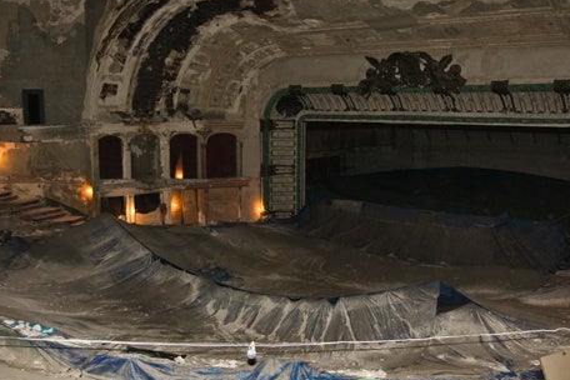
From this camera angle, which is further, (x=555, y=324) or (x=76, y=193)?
(x=76, y=193)

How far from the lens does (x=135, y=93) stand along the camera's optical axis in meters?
18.0

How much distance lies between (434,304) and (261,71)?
12.2 meters

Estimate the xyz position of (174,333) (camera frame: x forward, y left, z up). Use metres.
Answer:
(9.47, 1.57, -2.04)

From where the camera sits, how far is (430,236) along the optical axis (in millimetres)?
16292

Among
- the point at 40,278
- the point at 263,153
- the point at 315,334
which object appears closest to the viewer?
the point at 315,334

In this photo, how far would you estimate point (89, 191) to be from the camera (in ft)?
58.8

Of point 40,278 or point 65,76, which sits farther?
point 65,76

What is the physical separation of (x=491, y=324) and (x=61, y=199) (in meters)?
12.5

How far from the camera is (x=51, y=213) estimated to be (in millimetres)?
16978

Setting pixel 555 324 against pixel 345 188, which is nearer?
pixel 555 324

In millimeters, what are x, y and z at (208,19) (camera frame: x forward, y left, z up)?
(16615, 1910, 4248)

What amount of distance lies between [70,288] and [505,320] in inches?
268

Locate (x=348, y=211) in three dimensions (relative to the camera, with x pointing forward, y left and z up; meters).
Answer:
(17.78, -1.70, -0.59)

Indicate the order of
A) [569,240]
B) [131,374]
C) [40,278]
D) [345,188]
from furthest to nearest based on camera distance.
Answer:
[345,188] → [569,240] → [40,278] → [131,374]

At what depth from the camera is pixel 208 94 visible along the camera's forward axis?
19548 millimetres

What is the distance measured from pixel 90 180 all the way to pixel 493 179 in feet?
47.5

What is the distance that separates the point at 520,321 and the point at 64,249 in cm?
788

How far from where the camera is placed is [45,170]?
1756 cm

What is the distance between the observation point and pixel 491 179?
24425mm

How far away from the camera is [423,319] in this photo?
9.09 meters

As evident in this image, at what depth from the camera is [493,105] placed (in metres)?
16.3

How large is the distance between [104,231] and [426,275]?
20.7ft
